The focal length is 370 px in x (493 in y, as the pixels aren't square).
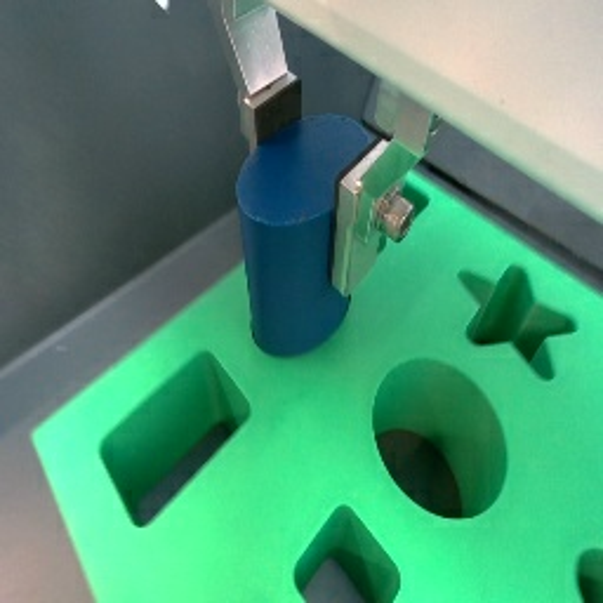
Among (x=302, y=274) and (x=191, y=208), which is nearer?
(x=302, y=274)

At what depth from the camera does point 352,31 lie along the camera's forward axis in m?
0.081

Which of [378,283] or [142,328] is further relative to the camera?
[142,328]

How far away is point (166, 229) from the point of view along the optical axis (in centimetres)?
26.2

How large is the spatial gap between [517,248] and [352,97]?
20.7 centimetres

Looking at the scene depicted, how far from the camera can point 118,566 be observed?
12.0cm

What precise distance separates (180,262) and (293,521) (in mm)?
179

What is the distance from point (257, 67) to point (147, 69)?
13.3 cm

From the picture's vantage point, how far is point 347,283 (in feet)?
0.436

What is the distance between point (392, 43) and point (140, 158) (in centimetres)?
20.5

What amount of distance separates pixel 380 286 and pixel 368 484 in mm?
79

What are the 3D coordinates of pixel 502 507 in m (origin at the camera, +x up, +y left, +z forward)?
(-0.056, -0.075, 0.131)

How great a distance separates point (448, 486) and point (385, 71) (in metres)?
0.162

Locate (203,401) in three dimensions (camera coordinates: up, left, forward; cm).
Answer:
(-3.7, 4.5, 18.2)

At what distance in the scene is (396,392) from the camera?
0.176 meters

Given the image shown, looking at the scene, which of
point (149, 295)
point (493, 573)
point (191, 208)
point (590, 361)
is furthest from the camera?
point (191, 208)

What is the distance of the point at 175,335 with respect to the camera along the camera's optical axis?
0.555 ft

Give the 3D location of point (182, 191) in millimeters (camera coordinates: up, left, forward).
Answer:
(59, 81, 264)

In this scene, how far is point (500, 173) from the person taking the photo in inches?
11.79

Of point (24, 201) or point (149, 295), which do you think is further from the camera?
point (149, 295)

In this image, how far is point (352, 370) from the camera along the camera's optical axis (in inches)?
6.34

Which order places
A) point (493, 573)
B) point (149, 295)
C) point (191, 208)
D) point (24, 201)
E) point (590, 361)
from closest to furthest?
point (493, 573), point (590, 361), point (24, 201), point (149, 295), point (191, 208)

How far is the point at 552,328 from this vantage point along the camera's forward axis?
18.7cm
